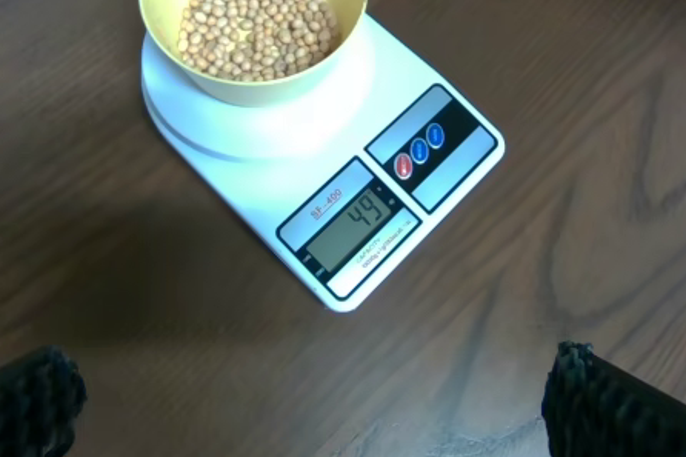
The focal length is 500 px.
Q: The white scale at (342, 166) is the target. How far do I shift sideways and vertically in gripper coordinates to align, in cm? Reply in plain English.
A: Move 1.5 cm right and 3.7 cm down.
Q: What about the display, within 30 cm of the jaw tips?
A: yes
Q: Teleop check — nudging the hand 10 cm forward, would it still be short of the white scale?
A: yes
